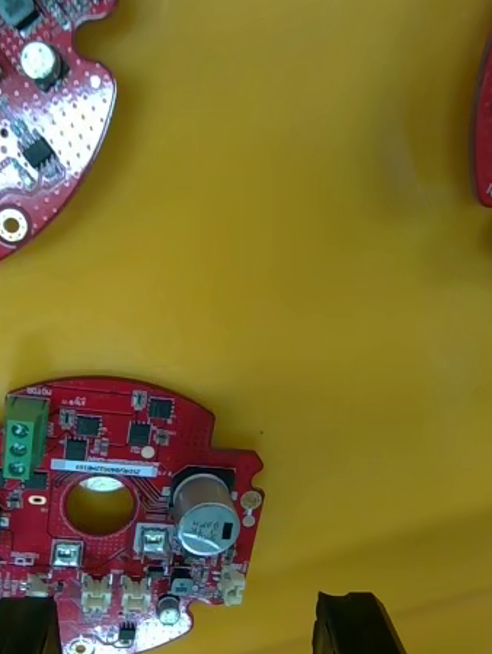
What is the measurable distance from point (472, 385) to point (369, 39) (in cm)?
9.7

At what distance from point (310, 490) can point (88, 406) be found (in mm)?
73

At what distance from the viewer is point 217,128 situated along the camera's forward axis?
0.406 ft

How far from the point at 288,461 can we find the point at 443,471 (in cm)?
5.0

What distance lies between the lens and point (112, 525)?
0.519 feet

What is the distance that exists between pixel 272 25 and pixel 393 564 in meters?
0.17

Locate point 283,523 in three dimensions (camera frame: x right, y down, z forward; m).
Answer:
(0.011, 0.061, 0.178)

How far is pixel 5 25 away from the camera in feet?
0.32

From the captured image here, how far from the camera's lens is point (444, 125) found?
0.13 m

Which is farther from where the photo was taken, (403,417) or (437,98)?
(403,417)

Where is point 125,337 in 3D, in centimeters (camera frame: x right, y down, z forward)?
(-3.0, 0.3, 14.0)

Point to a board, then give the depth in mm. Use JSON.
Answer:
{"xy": [90, 510], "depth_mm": 155}

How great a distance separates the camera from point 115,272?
0.13 metres

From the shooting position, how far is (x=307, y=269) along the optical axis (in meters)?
0.14

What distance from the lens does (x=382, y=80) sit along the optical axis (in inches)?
4.97

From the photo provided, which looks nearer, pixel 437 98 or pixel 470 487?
pixel 437 98

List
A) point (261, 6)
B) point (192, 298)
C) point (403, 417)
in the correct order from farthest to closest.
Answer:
point (403, 417) → point (192, 298) → point (261, 6)

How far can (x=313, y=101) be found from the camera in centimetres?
12.5
